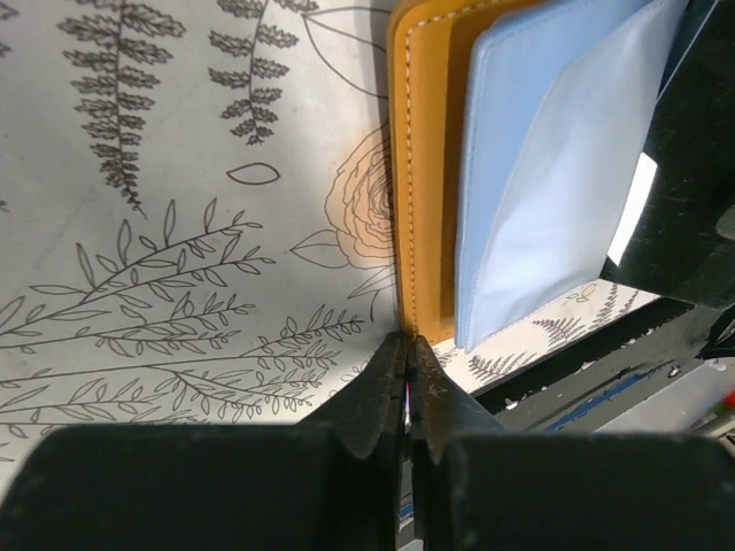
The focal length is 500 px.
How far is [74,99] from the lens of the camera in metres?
0.072

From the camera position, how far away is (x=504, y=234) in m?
0.123

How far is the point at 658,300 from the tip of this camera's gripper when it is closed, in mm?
179

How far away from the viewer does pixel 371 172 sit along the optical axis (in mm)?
103

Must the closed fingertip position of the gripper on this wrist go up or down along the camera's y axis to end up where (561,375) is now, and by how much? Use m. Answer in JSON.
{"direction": "down", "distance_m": 0.032}

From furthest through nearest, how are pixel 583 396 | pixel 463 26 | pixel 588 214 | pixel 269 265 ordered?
pixel 583 396 > pixel 588 214 > pixel 269 265 > pixel 463 26

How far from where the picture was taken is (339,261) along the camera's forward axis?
4.58 inches

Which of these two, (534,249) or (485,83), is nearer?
(485,83)

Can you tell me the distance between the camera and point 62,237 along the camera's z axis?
84 mm

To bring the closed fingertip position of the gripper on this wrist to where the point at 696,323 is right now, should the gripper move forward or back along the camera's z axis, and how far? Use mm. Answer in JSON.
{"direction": "forward", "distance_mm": 154}

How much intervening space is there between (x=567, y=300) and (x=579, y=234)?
63 mm

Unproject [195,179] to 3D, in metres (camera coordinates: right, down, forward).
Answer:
(-0.029, -0.016, 0.087)

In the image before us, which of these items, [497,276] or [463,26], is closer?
[463,26]

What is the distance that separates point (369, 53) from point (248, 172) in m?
0.030

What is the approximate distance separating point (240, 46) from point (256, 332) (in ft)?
0.214

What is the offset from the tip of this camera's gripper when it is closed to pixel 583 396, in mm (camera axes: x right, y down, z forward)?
(120, 54, 140)

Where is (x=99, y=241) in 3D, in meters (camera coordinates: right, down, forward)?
(-0.045, -0.006, 0.087)

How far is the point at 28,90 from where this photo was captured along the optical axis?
0.069 meters

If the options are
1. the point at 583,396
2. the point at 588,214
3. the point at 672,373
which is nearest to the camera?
the point at 588,214

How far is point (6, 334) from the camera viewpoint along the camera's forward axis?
0.298 feet

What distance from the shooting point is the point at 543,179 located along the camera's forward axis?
0.114 metres

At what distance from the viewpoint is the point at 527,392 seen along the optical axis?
242 mm

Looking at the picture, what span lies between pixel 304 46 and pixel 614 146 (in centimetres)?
7.7

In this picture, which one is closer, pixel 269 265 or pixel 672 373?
pixel 269 265

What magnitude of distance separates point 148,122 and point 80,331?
0.044m

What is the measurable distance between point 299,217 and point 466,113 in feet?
0.129

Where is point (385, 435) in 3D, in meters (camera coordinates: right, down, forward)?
(0.003, 0.024, 0.074)
